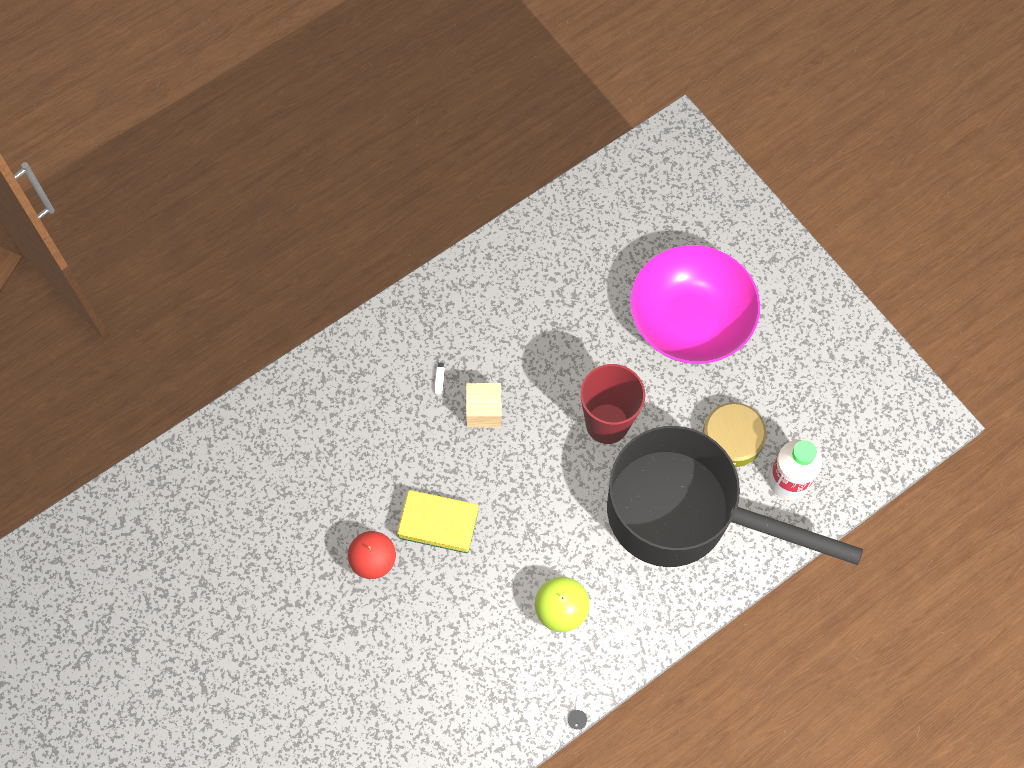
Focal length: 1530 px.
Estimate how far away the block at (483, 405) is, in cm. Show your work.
Physical size ≈ 5.9 cm
Opposite edges: (483, 383), (483, 426)
Size in pixels = 426 - 383 = 43 px
Depth = focal length * physical size / size in pixels = 1530 * 5.9 / 43 = 209.9 cm
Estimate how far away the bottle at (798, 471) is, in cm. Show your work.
Physical size ≈ 5.6 cm
Opposite edges: (776, 458), (813, 480)
Size in pixels = sqrt((813 - 776)^2 + (480 - 458)^2) = 43 px
Depth = focal length * physical size / size in pixels = 1530 * 5.6 / 43 = 199.3 cm
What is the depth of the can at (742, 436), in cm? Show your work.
Physical size ≈ 8.6 cm
Opposite edges: (715, 408), (759, 453)
Size in pixels = sqrt((759 - 715)^2 + (453 - 408)^2) = 63 px
Depth = focal length * physical size / size in pixels = 1530 * 8.6 / 63 = 208.9 cm
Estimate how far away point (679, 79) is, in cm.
326.2
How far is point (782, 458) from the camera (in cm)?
201.4
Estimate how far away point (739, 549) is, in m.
2.061
